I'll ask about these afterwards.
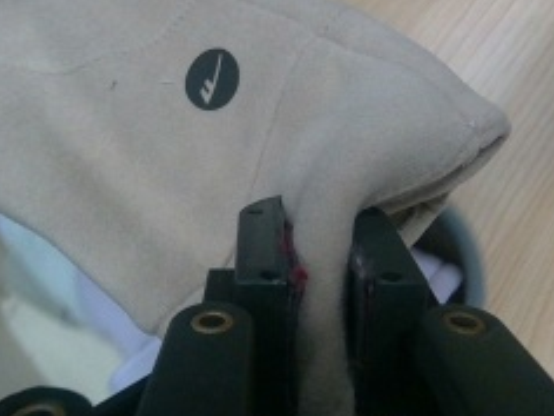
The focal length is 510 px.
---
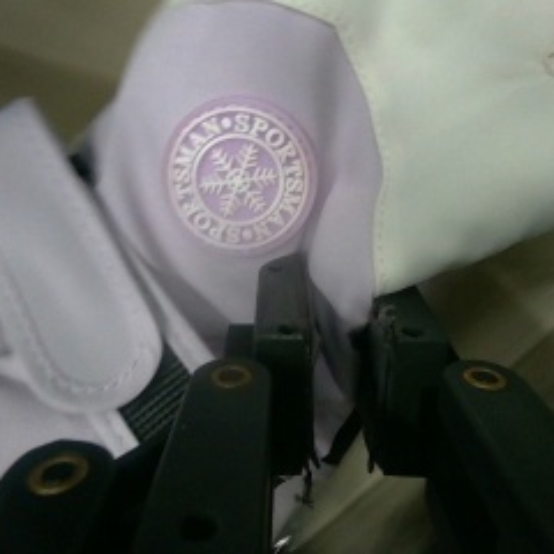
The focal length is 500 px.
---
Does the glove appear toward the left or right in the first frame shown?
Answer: left
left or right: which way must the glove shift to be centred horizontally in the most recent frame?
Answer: left
